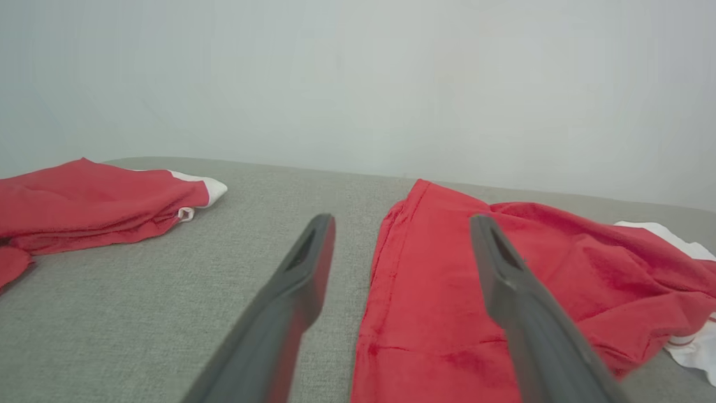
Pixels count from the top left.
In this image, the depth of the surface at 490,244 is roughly 3.6 inches.
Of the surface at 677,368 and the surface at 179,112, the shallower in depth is the surface at 677,368.
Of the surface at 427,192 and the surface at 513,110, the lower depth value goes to the surface at 427,192.
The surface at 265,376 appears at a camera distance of 2.5 inches.
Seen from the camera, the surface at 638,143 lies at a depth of 25.4 inches.
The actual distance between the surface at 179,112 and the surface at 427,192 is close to 19.0 inches.
